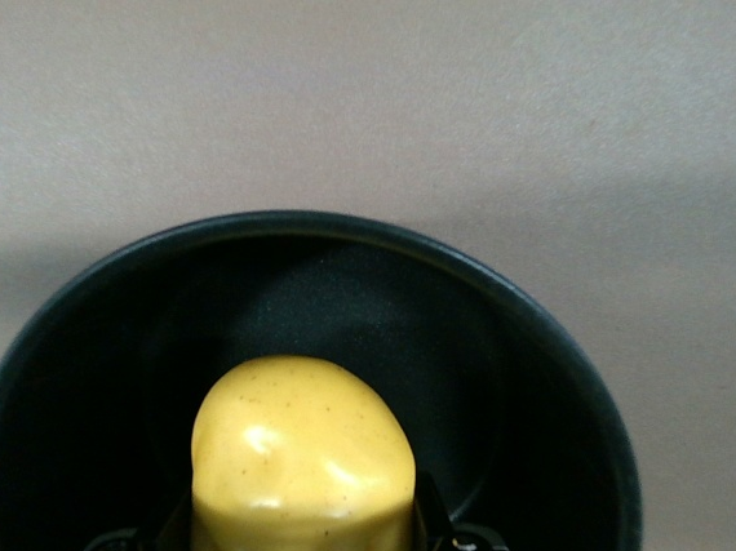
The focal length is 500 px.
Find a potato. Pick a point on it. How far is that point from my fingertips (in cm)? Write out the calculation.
Where the fingertips would meet: pixel (303, 493), depth ≈ 16.4 cm
Potato: pixel (304, 484), depth ≈ 12.9 cm
Ahead = object depth - fingertip depth = 12.9 - 16.4 = -3.5 cm
Right of the fingertips ≈ 0.2 cm
Down from the fingertips ≈ -1.5 cm
Distance = sqrt(ahead^2 + right^2 + down^2) = sqrt((-3.5)^2 + 0.2^2 + (-1.5)^2) = 3.8 cm
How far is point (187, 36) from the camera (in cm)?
17.8
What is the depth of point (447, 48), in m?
0.174
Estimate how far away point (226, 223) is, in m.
0.106
